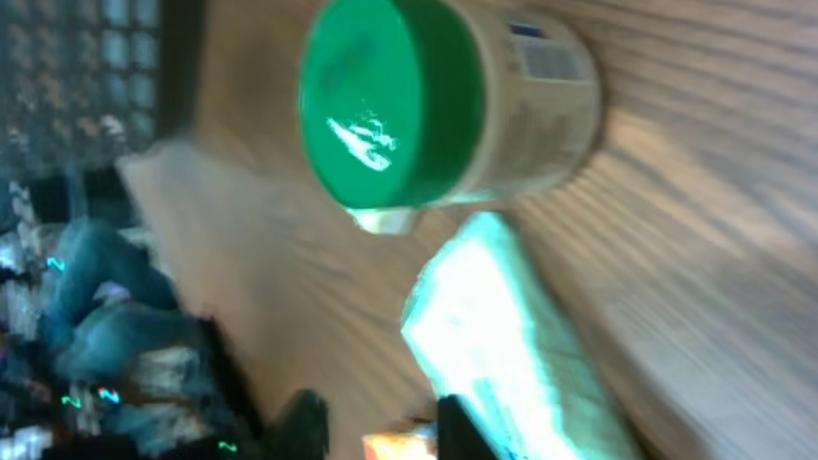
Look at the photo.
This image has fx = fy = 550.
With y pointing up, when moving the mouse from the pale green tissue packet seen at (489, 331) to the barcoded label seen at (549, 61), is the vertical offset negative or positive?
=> positive
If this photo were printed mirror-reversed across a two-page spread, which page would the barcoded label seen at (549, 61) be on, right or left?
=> left
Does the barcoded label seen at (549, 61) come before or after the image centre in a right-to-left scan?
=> before
